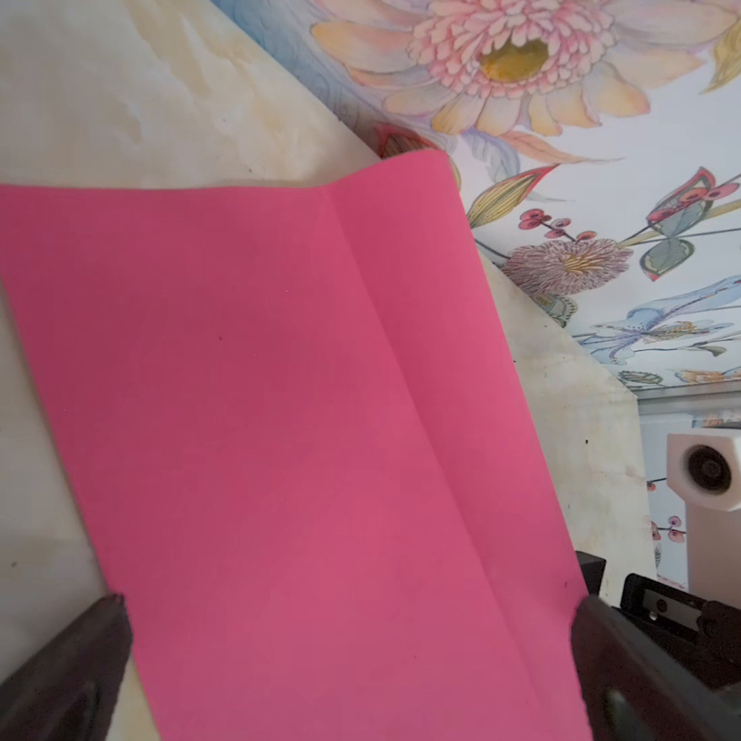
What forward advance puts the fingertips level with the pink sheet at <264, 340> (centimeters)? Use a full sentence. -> In the gripper's forward direction, the gap from the tips to the pink sheet at <264, 340> measures 6.2 centimeters.
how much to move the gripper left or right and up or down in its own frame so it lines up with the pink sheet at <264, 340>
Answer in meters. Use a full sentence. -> To line the gripper up with the pink sheet at <264, 340> in its own frame, it should move 0.026 meters to the left and 0.034 meters up.
